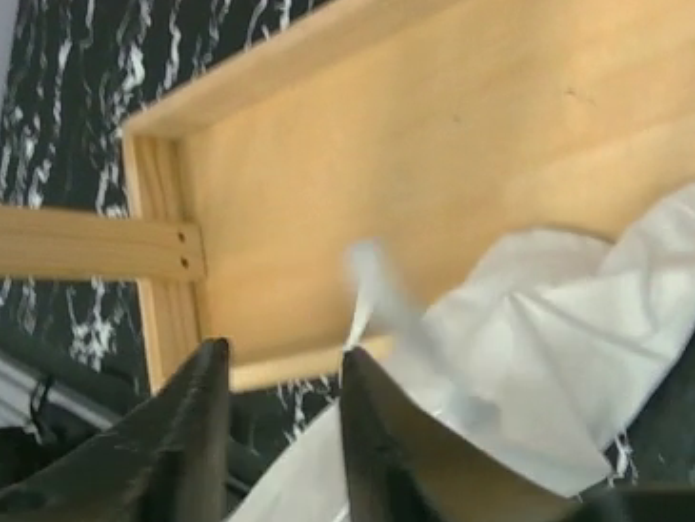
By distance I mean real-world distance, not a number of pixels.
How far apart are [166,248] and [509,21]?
303 mm

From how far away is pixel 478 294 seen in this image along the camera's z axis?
408mm

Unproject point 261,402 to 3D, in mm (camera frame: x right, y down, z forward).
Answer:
(-68, 111, 581)

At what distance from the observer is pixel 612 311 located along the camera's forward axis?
0.369m

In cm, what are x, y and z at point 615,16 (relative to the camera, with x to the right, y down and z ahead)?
(15.1, -13.8, 43.1)

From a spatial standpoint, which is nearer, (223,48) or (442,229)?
(442,229)

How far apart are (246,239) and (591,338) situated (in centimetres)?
29.9

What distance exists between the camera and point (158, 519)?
0.229ft

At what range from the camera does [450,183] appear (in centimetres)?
48.7

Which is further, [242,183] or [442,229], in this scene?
[242,183]

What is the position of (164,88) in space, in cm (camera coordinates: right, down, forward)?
(-16.6, -15.6, 66.3)

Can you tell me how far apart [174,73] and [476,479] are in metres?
0.630

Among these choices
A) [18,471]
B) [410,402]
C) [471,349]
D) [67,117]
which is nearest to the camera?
[410,402]

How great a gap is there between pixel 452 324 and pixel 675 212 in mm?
125

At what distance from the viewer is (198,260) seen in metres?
0.610

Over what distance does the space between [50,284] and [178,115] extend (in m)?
0.281

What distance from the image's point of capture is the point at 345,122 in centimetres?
53.7

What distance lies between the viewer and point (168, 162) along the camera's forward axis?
2.056 ft

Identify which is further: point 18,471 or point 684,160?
point 18,471

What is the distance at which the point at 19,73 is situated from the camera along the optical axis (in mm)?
811

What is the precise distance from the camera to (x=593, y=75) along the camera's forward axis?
1.432 feet

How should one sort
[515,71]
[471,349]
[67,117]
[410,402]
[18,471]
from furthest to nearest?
[67,117]
[18,471]
[515,71]
[471,349]
[410,402]
